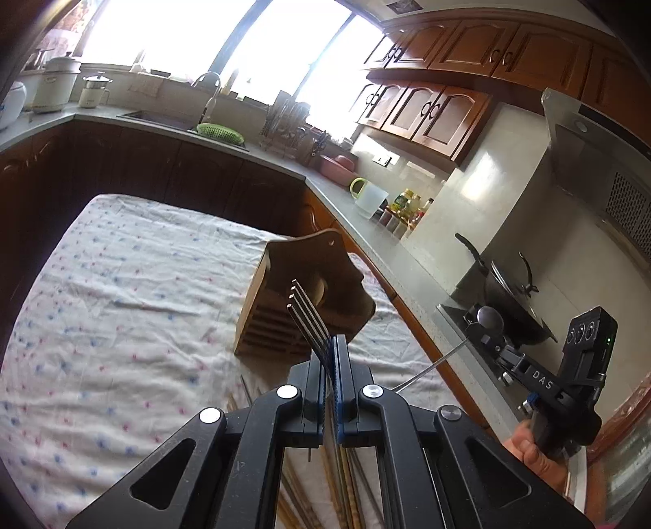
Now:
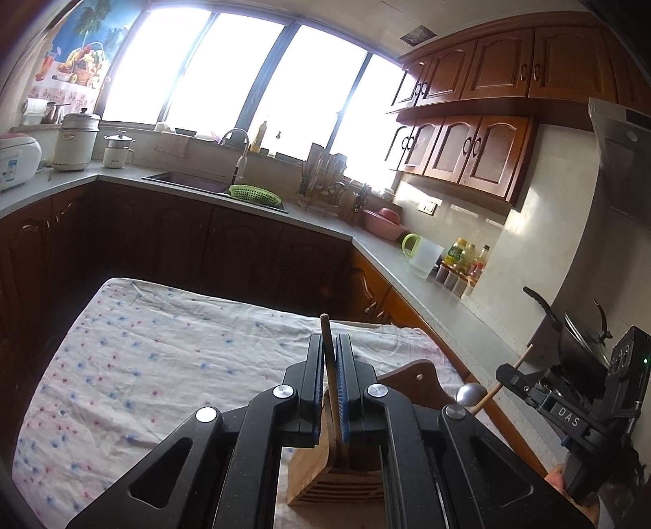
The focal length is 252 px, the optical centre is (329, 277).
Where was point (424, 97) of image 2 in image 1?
[396, 60]
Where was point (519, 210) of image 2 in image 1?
[463, 169]
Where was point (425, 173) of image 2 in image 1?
[383, 128]
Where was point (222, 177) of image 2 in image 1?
[191, 116]
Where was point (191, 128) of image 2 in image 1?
[166, 70]
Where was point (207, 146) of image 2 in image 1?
[180, 87]
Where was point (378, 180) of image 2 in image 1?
[340, 129]
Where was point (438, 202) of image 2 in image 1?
[393, 156]
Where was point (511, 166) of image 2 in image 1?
[462, 132]
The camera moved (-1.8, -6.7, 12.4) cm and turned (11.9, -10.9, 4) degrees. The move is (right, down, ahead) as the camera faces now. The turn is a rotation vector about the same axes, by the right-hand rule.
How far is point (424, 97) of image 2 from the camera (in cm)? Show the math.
In image 1: (396, 60)
Lens distortion: too large to triangulate
Depth by eye ≈ 111.8 cm
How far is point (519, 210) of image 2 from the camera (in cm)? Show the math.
In image 1: (463, 169)
Lens distortion: too large to triangulate
Depth by eye ≈ 76.7 cm
